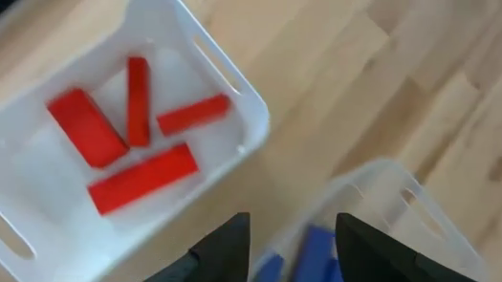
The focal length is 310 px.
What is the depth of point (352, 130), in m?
0.33
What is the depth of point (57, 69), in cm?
27.5
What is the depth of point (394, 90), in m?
0.34
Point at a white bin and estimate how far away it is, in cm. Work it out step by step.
Position in the image: (248, 124)
Edge pixels: (46, 80), (163, 223)
Apparent size = √((163 - 46)² + (223 - 80)²) = 185 px
Real size ≈ 16.4 cm
Distance from the camera = focal length · real size / apparent size = 310 · 16.4 / 185 = 27.5 cm
